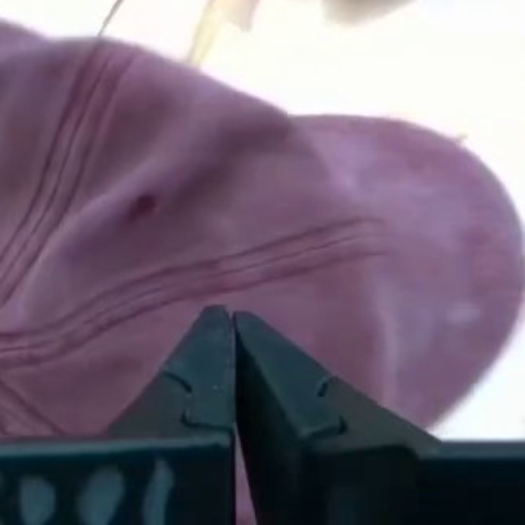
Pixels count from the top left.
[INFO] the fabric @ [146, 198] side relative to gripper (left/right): left
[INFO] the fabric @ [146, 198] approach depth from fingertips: 42 millimetres
